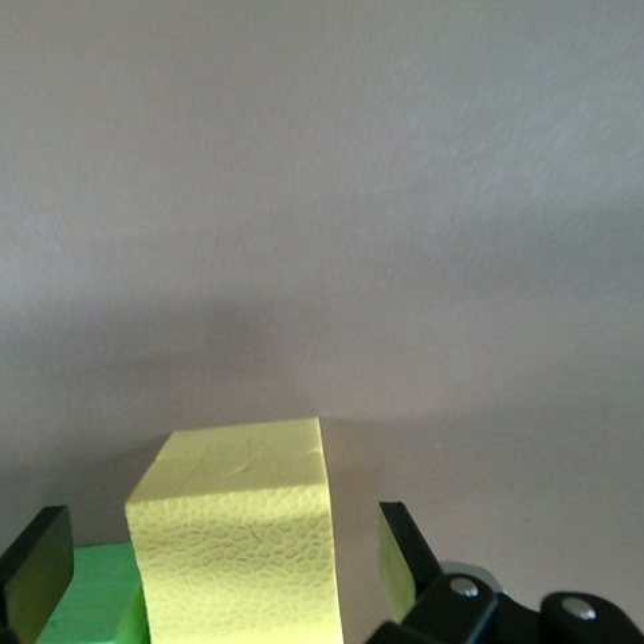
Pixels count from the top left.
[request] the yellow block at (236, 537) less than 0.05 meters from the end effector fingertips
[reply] Yep.
